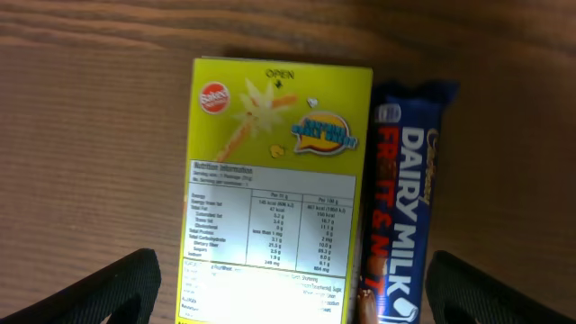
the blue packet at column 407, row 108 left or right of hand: right
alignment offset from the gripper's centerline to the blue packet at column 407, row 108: 0.051 m right and 0.038 m up
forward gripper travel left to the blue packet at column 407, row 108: 0.053 m
